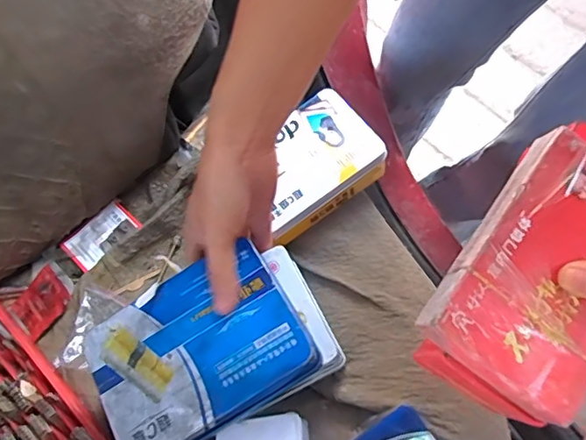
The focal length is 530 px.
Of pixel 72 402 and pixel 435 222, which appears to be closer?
pixel 72 402

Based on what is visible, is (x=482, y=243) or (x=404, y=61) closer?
(x=482, y=243)

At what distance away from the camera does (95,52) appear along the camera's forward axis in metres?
0.371

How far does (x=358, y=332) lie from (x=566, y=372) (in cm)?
19.1

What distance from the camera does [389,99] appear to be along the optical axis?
2.304ft

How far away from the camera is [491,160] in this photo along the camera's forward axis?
681 mm

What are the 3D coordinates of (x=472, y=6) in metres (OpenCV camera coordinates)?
(0.175, -0.209, 0.533)

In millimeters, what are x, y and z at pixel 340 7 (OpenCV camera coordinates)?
(26, -118, 298)

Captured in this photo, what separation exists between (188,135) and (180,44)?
14.2cm

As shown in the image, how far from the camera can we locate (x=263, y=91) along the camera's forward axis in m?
0.316

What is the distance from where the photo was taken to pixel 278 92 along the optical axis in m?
0.319

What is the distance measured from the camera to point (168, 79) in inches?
16.50

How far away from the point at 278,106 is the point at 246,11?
0.191 ft

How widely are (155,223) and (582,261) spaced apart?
0.351 meters

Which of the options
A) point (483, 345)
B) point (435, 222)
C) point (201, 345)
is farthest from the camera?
point (435, 222)

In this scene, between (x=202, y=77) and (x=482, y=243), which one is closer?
(x=482, y=243)

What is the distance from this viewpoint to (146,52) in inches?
15.27

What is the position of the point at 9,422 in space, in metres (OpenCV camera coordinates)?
(-0.227, 0.161, 0.412)

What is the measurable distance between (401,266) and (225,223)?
181 mm

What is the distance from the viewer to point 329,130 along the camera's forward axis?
47.1 cm

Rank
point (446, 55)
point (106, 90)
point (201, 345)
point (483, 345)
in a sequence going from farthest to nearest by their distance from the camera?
point (446, 55), point (106, 90), point (201, 345), point (483, 345)

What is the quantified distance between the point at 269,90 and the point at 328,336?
0.184 m

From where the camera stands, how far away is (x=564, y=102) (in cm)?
54.8
